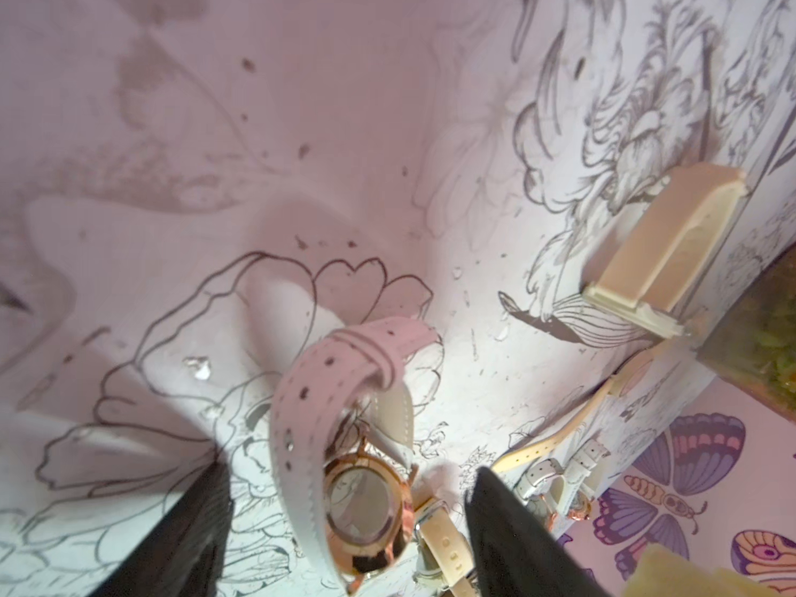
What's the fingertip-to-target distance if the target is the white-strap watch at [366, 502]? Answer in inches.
0.6
